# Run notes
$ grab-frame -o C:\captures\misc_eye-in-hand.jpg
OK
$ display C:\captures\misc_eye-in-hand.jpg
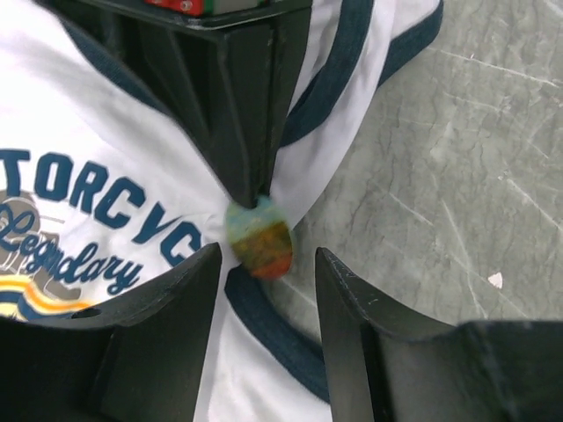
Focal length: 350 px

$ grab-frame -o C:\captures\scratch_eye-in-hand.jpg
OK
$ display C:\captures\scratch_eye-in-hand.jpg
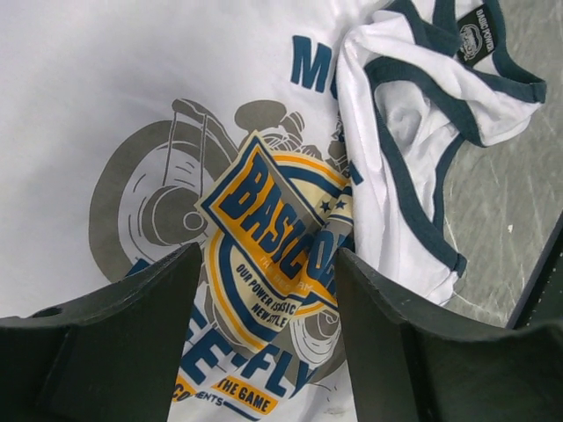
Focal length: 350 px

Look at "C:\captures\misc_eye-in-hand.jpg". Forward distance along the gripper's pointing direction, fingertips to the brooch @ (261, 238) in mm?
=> 11
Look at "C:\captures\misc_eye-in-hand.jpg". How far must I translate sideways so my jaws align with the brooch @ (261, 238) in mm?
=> 3 to the left
